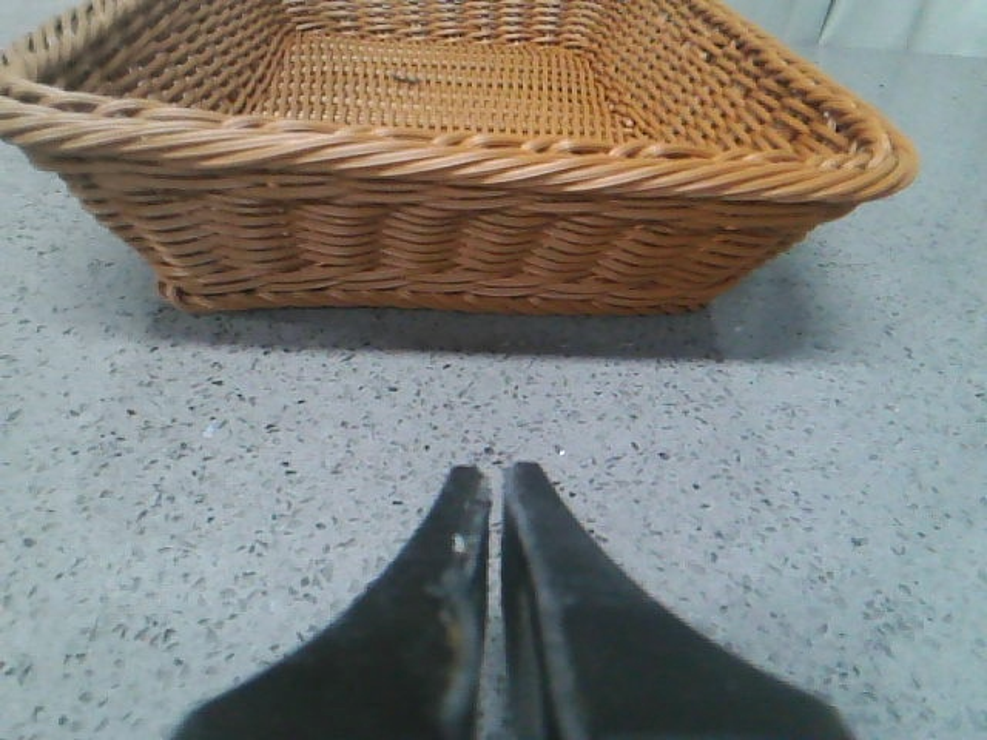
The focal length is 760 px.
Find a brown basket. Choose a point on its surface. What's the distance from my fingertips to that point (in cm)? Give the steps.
Where the fingertips would meet: at (491, 555), depth ≈ 11.6 cm
Brown basket: at (471, 154), depth ≈ 17.2 cm
Forward = object depth − fingertip depth = 17.2 − 11.6 = 5.6 cm
Right of the fingertips ≈ -0.5 cm
Down from the fingertips ≈ -7.5 cm
Total distance = √(forward² + right² + down²) = √(5.6² + (-0.5)² + (-7.5)²) = 9.4 cm
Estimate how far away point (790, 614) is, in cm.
15.9
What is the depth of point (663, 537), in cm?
17.2
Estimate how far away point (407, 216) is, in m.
0.190
